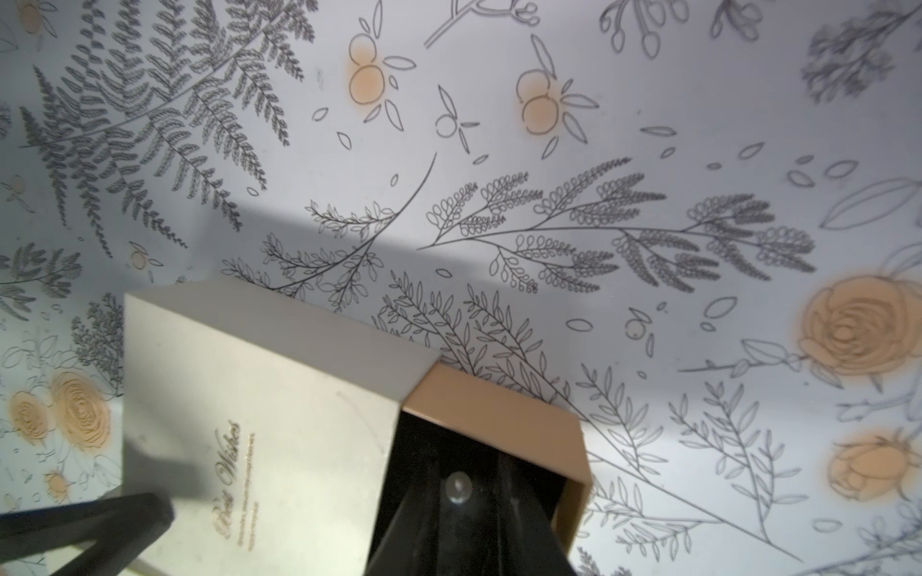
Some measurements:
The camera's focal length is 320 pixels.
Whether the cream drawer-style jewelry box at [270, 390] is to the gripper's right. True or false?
False.
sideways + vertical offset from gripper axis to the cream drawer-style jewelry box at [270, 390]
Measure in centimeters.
5.5 left, then 2.4 up
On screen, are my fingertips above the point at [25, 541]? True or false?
True.
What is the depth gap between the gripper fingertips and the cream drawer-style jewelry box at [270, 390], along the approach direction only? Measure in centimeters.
0.7
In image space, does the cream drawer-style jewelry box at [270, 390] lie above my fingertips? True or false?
True.
